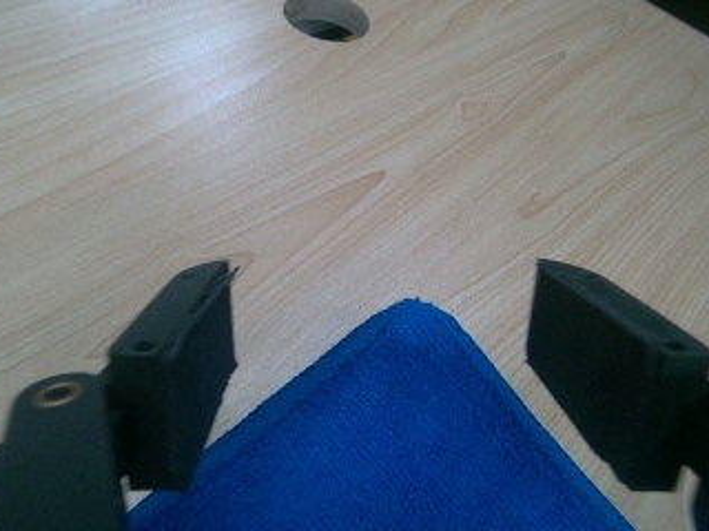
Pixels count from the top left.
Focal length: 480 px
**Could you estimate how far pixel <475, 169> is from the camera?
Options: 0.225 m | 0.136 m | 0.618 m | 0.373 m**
0.225 m

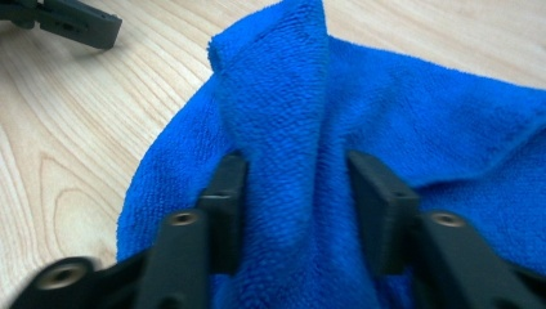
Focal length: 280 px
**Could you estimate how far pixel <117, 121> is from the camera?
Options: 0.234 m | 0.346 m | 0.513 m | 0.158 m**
0.158 m

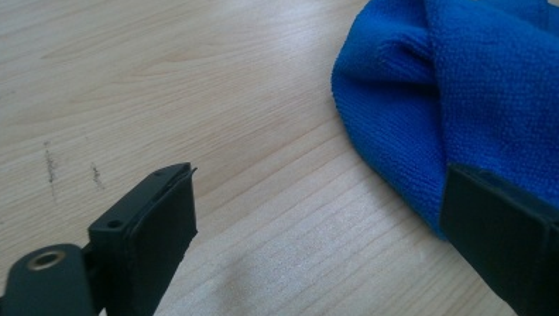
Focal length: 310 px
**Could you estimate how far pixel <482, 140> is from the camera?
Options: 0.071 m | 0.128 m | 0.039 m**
0.128 m

